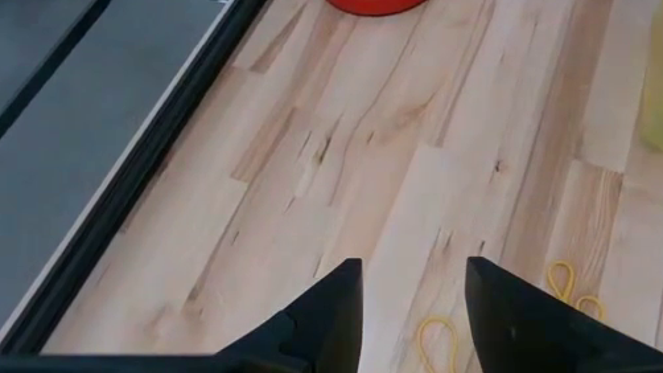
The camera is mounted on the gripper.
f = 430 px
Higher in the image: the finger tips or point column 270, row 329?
The finger tips

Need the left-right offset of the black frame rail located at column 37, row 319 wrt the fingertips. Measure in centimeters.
29.3 cm to the left

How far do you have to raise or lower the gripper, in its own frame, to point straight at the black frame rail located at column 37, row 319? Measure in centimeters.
15.4 cm down

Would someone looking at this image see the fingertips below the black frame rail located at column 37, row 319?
No

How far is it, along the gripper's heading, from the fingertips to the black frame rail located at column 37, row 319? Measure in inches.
Roughly 7.8 in

